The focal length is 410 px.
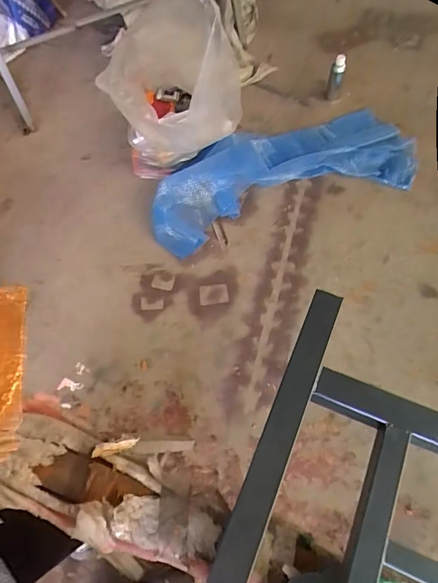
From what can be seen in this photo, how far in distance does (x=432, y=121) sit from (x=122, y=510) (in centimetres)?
228.3

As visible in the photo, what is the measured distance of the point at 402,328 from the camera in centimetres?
138.8

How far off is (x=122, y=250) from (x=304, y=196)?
801mm

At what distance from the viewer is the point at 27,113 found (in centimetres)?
199.3

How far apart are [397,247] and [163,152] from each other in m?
0.99

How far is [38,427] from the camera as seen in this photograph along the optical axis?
55.2 centimetres

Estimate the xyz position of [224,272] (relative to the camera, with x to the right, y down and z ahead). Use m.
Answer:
(0.020, -0.072, 1.531)

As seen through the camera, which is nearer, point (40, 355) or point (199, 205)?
point (40, 355)

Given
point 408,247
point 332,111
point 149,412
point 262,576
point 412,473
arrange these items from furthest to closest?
point 332,111 > point 408,247 > point 149,412 > point 412,473 > point 262,576

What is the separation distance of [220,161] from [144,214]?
1.255ft

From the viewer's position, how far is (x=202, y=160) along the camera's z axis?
65.79 inches

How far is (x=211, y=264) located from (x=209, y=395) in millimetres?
501

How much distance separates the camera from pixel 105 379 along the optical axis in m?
1.33

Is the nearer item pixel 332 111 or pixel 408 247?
pixel 408 247

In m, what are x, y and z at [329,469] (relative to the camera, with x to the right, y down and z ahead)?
(0.322, 0.520, 1.185)

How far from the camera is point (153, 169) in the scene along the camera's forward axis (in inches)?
69.39

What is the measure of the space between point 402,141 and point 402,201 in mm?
348

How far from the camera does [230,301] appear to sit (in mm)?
1458

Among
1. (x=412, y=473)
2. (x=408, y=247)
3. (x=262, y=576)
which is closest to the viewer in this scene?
(x=262, y=576)

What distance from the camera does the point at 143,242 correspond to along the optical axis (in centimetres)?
160.3

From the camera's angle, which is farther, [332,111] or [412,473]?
[332,111]

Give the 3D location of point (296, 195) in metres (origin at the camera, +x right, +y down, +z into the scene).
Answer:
(0.332, -0.410, 1.745)

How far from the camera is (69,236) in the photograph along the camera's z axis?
5.439 feet
